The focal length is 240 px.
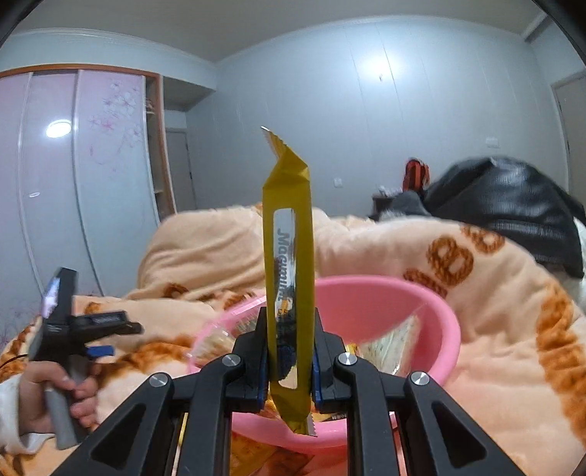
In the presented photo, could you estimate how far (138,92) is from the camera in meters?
1.272

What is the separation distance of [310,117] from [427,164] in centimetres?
105.8

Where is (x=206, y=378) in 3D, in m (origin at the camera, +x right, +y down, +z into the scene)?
(-0.028, 0.046, 0.064)

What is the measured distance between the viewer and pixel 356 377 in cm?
6.7

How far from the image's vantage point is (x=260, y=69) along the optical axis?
188.7 centimetres

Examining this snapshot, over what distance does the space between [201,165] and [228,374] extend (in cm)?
249.9

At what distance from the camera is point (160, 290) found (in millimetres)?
335

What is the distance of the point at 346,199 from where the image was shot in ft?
6.323

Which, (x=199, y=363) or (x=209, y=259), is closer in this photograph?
(x=199, y=363)

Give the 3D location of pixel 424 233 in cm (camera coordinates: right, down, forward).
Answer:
(17.5, -0.9, 28.4)

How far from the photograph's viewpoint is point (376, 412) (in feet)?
0.165

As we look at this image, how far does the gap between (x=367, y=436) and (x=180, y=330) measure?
252 millimetres

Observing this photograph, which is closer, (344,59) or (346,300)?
(346,300)

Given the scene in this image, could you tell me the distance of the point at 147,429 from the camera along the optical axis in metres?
0.040

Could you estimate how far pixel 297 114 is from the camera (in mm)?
1891

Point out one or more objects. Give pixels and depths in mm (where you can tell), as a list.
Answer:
- long yellow snack bar [288, 270]: 80 mm
- pink bowl [435, 312]: 195 mm
- blanket-covered bed [519, 301]

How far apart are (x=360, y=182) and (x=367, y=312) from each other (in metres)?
1.733

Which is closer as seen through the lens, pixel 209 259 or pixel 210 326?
pixel 210 326
